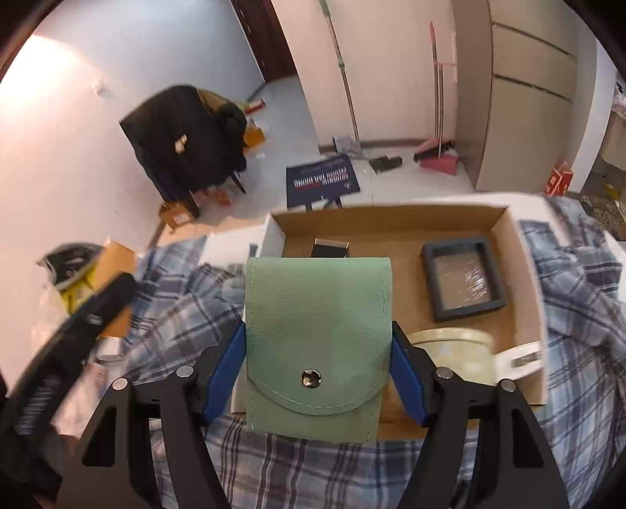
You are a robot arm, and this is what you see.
[request] Could you estimate how far the spot at pixel x=188, y=181 is from the camera (meters)?
[reply] 1.19 metres
[request] Checking: how far is the spot at pixel x=393, y=177 from the spot at pixel x=188, y=181 (meters)?
[reply] 1.18 metres
[request] Check whether the distance from the camera to the spot at pixel x=131, y=198 is below 3 metres.
[reply] yes
[request] Estimate the camera's range to the spot at pixel x=426, y=150. In meters, please.
[reply] 1.16 metres
[request] Determine the distance from the spot at pixel x=426, y=150 to the spot at pixel x=349, y=135. In meters, please.
[reply] 0.52 metres
[request] Which is closest to the camera between the spot at pixel x=297, y=126 and the spot at pixel x=393, y=177?
[reply] the spot at pixel x=393, y=177
[request] Estimate how far the spot at pixel x=131, y=198 lies from the spot at pixel x=337, y=184 in the physical scene. In meters, please.
[reply] 1.46 metres
